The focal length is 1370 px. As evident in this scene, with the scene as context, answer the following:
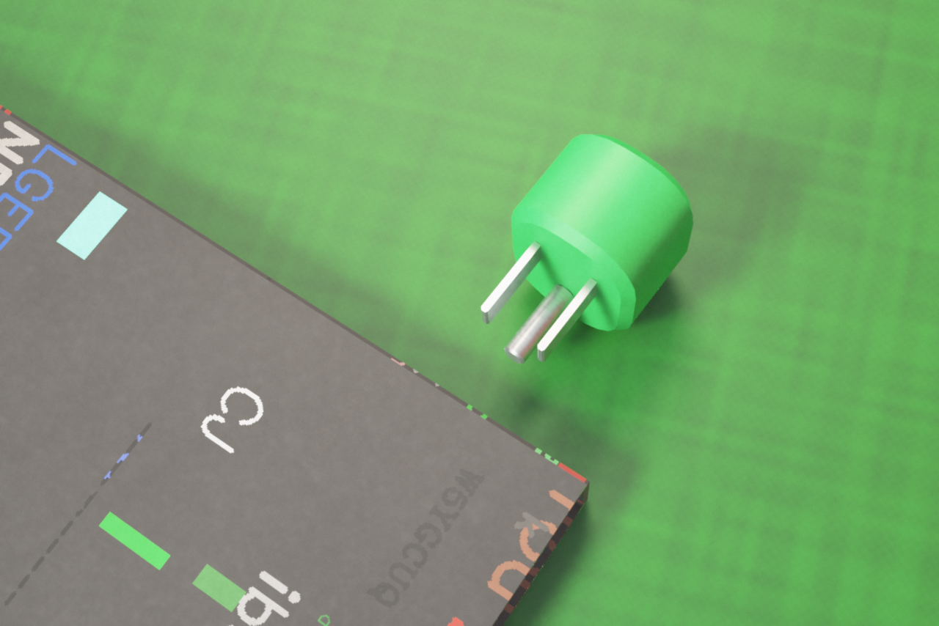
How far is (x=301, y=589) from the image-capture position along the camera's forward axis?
0.243 m

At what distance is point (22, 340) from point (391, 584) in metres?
0.087

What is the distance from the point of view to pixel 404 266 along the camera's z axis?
0.281 m

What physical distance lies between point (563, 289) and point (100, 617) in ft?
0.341

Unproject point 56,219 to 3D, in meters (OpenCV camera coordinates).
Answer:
(-0.083, -0.019, 0.274)

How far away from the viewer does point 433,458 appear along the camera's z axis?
0.251 metres

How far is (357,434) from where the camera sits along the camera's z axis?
0.253m

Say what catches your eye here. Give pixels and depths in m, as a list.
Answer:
- charger (593, 242): 0.242 m

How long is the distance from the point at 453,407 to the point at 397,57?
0.088 metres

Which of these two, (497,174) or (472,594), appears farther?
(497,174)

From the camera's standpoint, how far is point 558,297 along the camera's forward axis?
0.261m

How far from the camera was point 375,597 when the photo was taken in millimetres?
242

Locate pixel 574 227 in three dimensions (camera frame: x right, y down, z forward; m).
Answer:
(0.019, -0.015, 0.243)

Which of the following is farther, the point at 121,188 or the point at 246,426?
the point at 121,188

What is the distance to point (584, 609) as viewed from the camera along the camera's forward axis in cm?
25.2

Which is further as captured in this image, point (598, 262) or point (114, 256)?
point (114, 256)

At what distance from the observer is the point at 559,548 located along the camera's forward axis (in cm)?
25.7

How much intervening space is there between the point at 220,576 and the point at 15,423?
0.051m
